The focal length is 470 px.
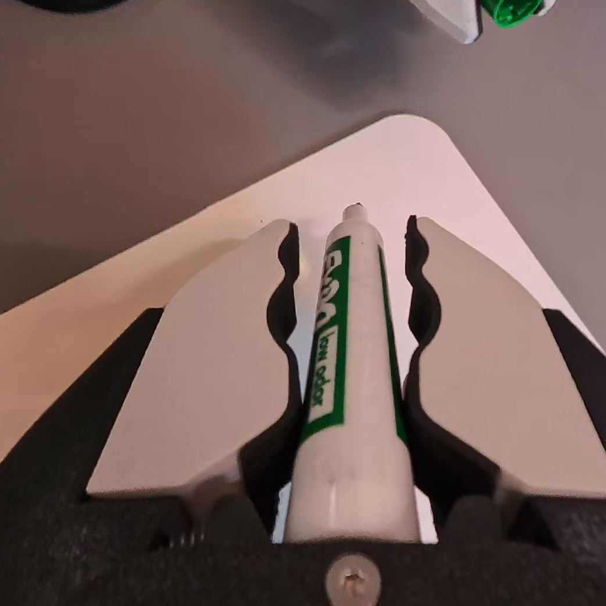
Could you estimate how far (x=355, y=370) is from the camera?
0.262 feet

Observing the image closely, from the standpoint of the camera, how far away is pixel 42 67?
0.717 ft

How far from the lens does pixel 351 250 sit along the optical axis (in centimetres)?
11.6

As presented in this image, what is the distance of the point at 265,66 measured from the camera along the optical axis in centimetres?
21.3

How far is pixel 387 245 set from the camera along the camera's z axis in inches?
7.56

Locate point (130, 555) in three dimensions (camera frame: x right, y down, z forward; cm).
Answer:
(-2.0, 2.9, 6.2)

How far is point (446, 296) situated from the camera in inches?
3.72

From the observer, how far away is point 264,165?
0.667ft

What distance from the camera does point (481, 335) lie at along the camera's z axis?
85 mm

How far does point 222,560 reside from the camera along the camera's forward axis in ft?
0.184
